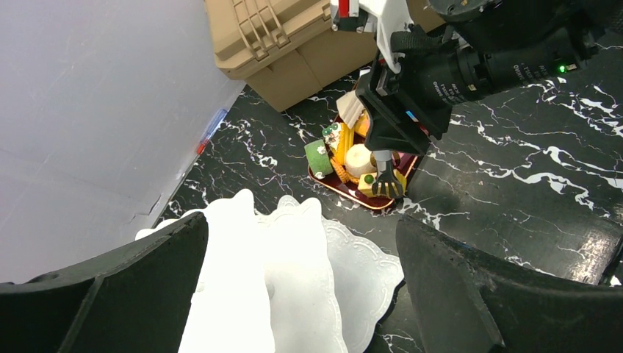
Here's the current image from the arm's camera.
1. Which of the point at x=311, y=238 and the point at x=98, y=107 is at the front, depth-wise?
The point at x=311, y=238
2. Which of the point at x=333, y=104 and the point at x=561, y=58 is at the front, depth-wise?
The point at x=561, y=58
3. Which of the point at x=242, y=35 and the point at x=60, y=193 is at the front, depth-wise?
The point at x=242, y=35
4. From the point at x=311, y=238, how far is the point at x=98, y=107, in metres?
Around 0.465 metres
